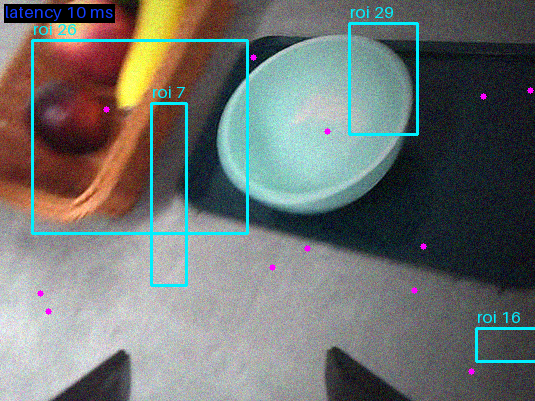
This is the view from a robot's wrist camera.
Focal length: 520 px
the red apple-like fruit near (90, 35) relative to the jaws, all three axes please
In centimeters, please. 12 cm to the left, then 7 cm up, then 38 cm forward.
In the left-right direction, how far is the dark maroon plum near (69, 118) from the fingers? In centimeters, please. 13 cm to the left.
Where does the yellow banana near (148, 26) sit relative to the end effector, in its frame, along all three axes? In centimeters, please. 7 cm to the left, then 8 cm up, then 38 cm forward.
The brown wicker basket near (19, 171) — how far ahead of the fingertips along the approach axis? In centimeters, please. 38 cm.
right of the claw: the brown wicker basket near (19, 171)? No.
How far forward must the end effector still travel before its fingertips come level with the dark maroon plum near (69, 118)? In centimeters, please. 34 cm.
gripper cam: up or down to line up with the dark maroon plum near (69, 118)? Up.
